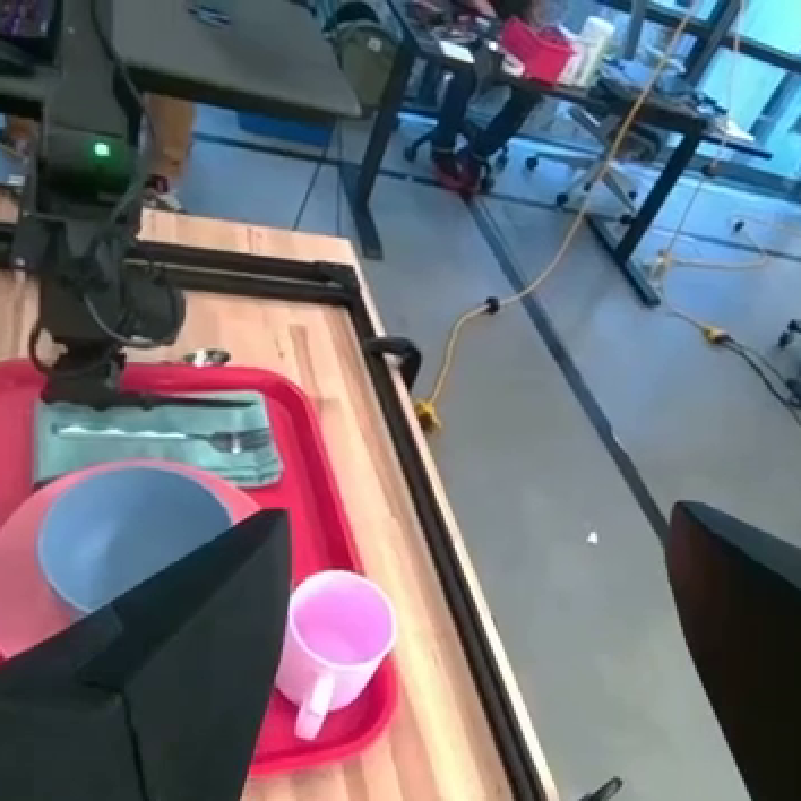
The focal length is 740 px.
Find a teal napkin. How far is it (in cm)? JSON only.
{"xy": [218, 440], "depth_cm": 76.7}
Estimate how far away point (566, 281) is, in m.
3.34
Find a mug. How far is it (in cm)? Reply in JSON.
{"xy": [342, 614], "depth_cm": 61.0}
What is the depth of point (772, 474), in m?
2.71
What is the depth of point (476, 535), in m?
2.00
